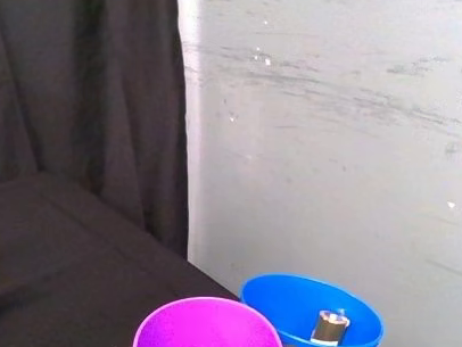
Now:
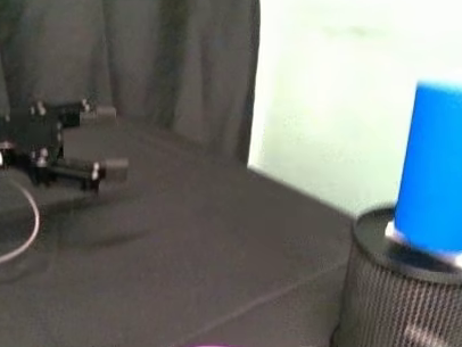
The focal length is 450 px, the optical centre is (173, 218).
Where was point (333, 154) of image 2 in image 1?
[269, 196]
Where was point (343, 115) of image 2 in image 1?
[273, 159]
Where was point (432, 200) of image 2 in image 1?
out of view
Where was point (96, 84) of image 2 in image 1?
[13, 144]
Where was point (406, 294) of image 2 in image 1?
out of view
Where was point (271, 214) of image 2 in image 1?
hidden
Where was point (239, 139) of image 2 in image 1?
[176, 180]
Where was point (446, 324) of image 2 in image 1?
out of view
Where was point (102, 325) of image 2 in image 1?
out of view
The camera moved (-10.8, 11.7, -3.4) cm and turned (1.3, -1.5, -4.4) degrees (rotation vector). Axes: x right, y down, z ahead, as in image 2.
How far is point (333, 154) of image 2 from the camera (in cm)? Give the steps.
Same point in image 1: (269, 196)
Lens distortion: small
Without the rotation = (269, 196) rotated by (-1.3, 1.5, 4.4) degrees = (282, 214)
Parallax in y = 214 - 154 = 60 px
Pixels from centre = 214 - 218 = -4 px
Depth = (focal length · move down - pixels from centre · move ahead) / parallax = (450 · 11.7 - (-4) · (-3.4)) / 60 = (5265 - 13.6) / 60 = 5251.4 / 60 = 87.5 cm
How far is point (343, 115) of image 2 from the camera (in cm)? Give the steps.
Same point in image 1: (273, 159)
Lens distortion: small
Without the rotation = (273, 159) rotated by (-1.3, 1.5, 4.4) degrees = (289, 177)
Parallax in y = 177 - 115 = 62 px
Pixels from centre = 177 - 218 = -41 px
Depth = (focal length · move down - pixels from centre · move ahead) / parallax = (450 · 11.7 - (-41) · (-3.4)) / 62 = (5265 - 139.4) / 62 = 5125.6 / 62 = 82.7 cm
